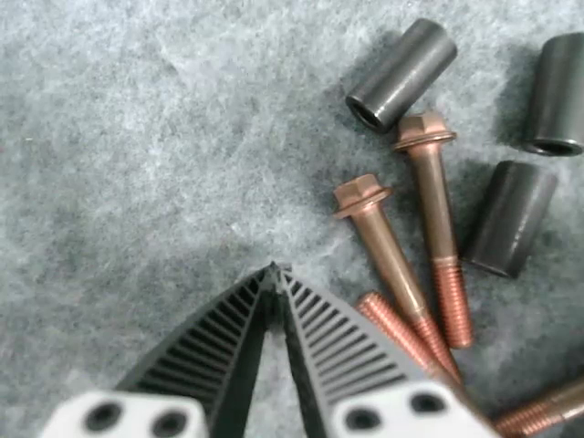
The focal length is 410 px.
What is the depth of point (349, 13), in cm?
14.2
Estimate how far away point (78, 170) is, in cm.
14.7
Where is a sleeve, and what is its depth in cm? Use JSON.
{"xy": [510, 220], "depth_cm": 12.1}
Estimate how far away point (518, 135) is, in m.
0.134
